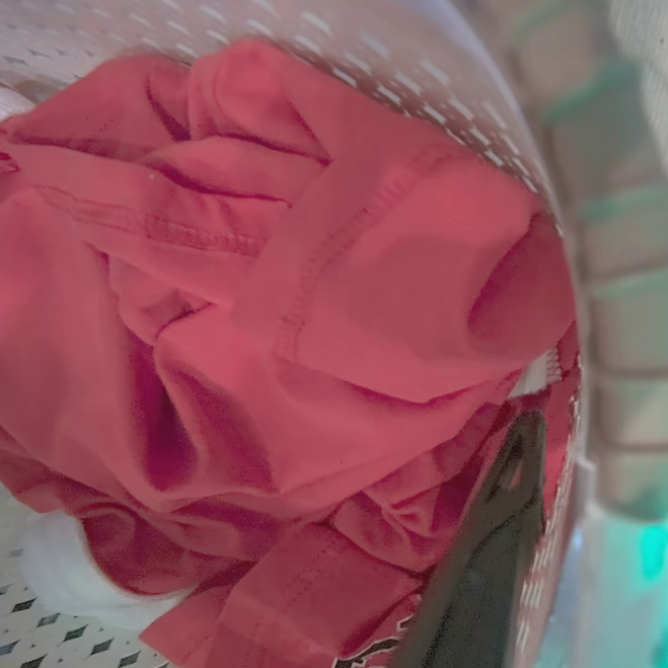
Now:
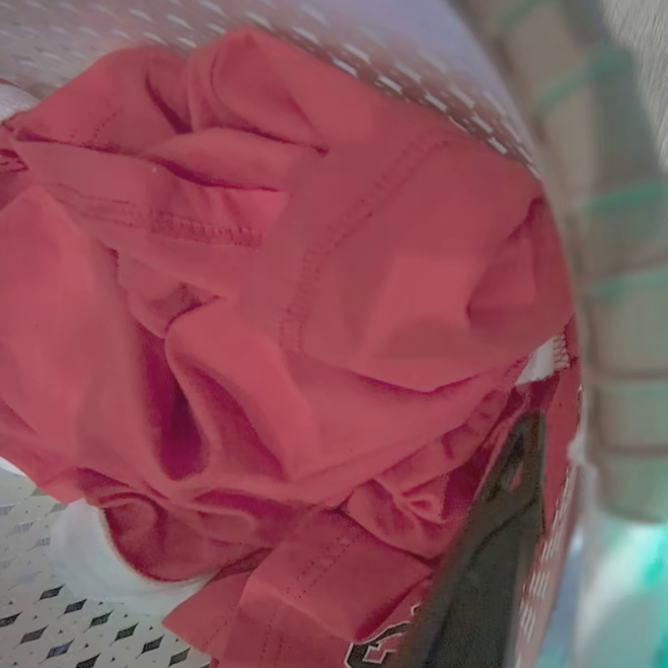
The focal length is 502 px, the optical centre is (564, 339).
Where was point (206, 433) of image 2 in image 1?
moved
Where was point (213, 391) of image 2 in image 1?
moved
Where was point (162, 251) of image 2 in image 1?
moved
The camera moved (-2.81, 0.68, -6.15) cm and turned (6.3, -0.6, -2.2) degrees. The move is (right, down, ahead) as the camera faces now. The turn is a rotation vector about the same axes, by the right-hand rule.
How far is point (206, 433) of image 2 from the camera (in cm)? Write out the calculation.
Same point in image 1: it moved, so can't triangulate
Estimated depth: about 13.8 cm
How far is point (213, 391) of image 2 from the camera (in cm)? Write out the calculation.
Same point in image 1: it moved, so can't triangulate
Estimated depth: about 13.7 cm
